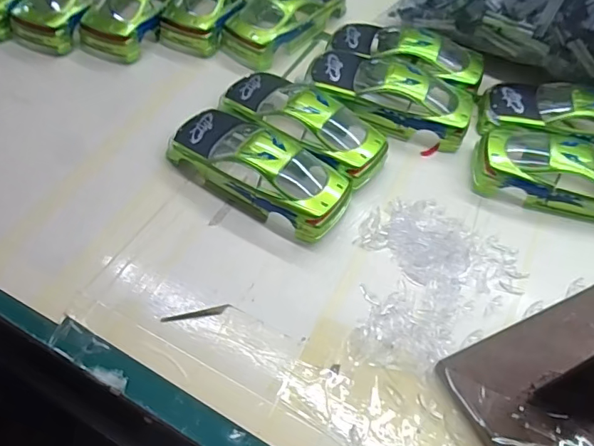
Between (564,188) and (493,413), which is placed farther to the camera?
(564,188)

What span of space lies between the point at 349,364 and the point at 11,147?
0.285 m

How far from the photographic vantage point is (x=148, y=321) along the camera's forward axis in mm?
268

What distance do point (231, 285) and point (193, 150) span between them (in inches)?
3.89

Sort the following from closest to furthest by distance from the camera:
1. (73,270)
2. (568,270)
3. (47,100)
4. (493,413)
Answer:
(493,413), (73,270), (568,270), (47,100)

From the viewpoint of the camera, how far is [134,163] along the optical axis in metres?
0.341

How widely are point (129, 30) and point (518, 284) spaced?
347mm

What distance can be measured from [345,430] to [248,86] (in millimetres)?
250

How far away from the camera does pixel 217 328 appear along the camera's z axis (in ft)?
0.892

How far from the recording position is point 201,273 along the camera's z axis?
11.49 inches

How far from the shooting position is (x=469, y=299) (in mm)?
299

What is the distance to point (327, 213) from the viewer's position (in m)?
0.302

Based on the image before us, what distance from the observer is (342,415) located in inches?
9.86

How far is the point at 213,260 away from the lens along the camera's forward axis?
0.299m

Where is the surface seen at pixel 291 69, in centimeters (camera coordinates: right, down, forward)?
(-0.5, -13.0, 41.5)

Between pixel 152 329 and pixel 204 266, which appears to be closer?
pixel 152 329

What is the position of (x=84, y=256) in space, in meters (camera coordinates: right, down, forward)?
(-0.133, 0.021, 0.293)

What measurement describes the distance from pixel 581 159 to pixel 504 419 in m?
0.187

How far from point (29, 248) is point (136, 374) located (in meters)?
0.117

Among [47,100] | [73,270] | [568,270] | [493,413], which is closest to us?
[493,413]

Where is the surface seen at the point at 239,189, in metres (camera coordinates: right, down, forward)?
(-0.038, -0.022, 0.313)

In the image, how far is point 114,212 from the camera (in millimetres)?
311
